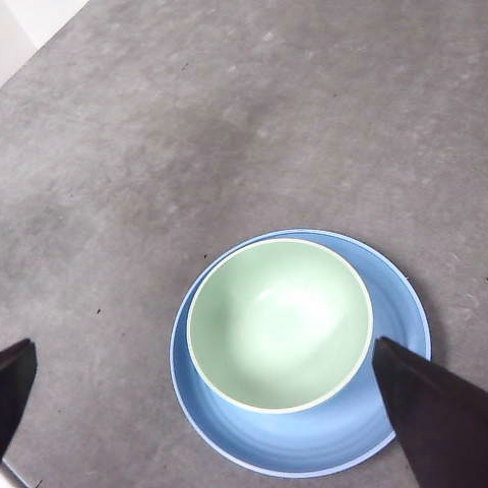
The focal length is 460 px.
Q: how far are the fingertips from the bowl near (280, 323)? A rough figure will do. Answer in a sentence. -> Distance from the claw tips to the bowl near (280, 323) is estimated at 11 in.
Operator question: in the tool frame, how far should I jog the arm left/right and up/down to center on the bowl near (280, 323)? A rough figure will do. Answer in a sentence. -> The alignment correction needed for the bowl near (280, 323) in the gripper frame is 3 in to the right and 5 in down.
